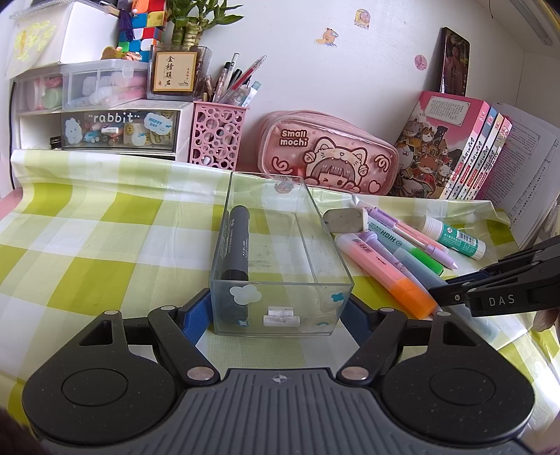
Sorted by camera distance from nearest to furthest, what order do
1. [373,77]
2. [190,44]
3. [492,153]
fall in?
[190,44], [492,153], [373,77]

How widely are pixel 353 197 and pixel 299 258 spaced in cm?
17.1

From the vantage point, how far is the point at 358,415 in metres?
0.044

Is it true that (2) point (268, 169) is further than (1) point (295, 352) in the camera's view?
Yes

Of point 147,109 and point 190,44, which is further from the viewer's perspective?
point 190,44

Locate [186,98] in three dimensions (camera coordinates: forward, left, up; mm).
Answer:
(299, 125, 183)

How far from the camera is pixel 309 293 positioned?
120 mm

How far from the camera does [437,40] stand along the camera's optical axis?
1.109 feet

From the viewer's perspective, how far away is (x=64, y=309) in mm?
121

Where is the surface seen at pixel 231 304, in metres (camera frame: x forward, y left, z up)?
(0.120, 0.023, -0.033)

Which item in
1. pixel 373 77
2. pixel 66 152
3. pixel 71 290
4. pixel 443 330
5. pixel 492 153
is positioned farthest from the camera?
pixel 373 77

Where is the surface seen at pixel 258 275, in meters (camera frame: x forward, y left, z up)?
(0.202, 0.017, -0.031)

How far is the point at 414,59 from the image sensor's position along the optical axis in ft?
1.191

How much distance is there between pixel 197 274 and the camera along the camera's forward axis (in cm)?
18.6

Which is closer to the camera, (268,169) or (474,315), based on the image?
(474,315)

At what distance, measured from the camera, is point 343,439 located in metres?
0.038

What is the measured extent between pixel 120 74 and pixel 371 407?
0.316m

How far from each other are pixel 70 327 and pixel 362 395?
0.160 meters

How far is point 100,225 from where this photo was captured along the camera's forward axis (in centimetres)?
20.2

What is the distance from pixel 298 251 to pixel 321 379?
7.12 inches

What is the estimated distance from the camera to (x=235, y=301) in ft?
0.390

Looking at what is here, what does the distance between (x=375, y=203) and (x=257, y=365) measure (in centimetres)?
29.1

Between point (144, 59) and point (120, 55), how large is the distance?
6.3 cm
